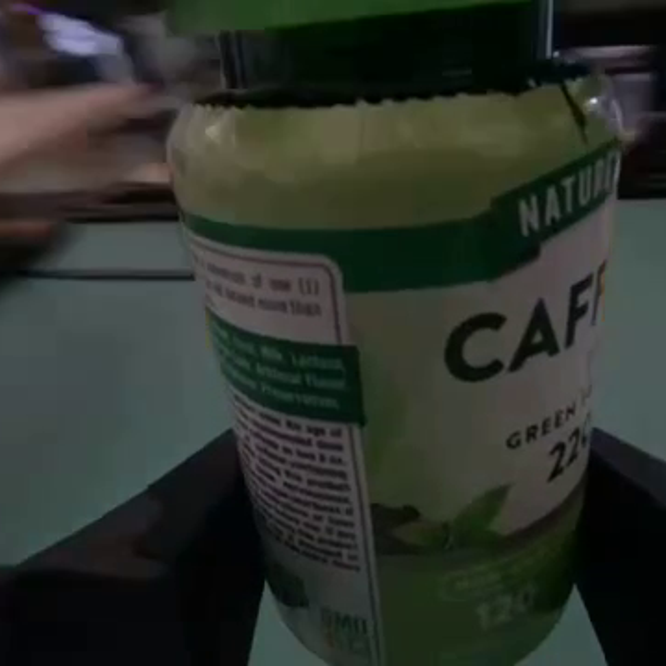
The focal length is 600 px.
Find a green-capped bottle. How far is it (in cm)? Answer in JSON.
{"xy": [396, 165], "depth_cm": 5.0}
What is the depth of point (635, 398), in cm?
28.5
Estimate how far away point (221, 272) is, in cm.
6.1
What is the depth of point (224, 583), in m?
0.074
